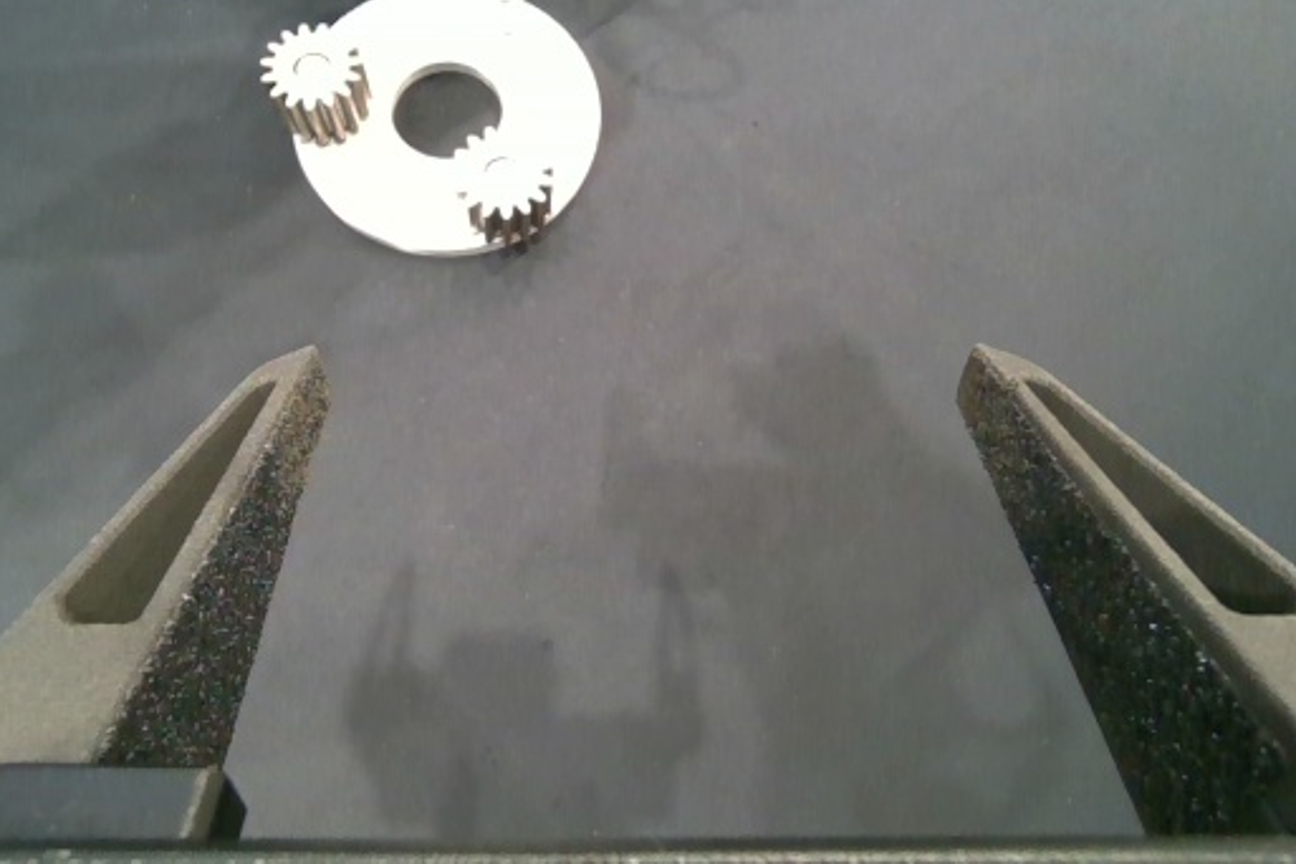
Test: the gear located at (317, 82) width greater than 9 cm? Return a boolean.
False
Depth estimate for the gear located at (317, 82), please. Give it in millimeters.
341 mm.
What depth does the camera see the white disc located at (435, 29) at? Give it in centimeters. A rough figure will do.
37 cm.
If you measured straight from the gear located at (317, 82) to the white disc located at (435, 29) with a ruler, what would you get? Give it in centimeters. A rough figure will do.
7 cm.
